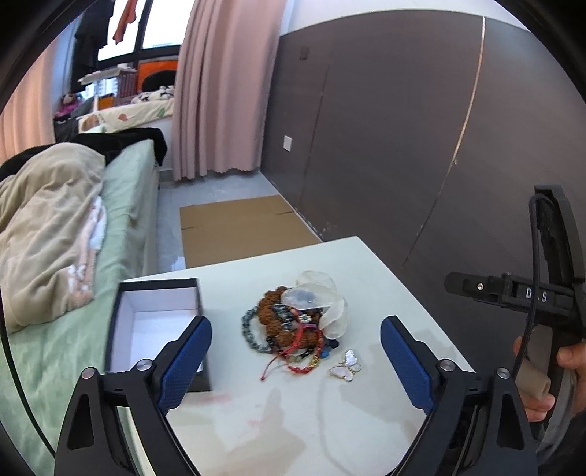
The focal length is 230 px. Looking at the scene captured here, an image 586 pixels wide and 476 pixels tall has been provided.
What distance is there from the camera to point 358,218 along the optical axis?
0.904m

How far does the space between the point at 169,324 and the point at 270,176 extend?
4.979ft

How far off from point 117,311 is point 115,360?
0.181ft

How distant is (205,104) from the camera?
3.708ft

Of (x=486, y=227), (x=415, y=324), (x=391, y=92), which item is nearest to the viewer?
(x=415, y=324)

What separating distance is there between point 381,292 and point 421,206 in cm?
44.5

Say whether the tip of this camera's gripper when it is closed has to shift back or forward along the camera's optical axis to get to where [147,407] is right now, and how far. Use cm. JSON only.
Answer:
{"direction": "back", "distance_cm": 8.6}

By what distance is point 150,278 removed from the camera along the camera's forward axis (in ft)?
0.940

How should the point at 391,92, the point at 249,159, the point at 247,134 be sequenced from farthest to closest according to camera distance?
the point at 249,159, the point at 247,134, the point at 391,92

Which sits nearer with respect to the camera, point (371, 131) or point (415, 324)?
point (415, 324)

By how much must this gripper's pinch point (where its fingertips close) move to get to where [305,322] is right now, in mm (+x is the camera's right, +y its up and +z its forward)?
(12, -42, 119)

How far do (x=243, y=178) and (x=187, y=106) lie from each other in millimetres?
717

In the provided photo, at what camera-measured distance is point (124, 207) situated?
43.5cm

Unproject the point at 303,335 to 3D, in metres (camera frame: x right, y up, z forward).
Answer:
(0.009, -0.090, 0.242)

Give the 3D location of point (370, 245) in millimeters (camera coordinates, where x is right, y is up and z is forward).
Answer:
(303, 37, 872)

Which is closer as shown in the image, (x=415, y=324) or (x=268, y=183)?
(x=415, y=324)

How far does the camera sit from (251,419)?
0.180 meters

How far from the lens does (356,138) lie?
0.807 meters

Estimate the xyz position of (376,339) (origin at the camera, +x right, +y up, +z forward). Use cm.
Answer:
(11.1, -11.4, 27.7)

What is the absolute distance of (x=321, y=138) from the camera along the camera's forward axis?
1000mm

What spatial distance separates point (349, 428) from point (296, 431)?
5.8 cm

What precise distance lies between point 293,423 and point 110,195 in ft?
2.190

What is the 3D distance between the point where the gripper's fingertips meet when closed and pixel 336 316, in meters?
0.122

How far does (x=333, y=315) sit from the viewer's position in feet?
0.787

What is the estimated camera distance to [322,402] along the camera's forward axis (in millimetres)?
206

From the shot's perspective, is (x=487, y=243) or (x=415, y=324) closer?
(x=415, y=324)

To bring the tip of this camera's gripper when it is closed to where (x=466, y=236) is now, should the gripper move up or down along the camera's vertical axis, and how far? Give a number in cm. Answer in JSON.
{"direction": "up", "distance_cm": 8.7}
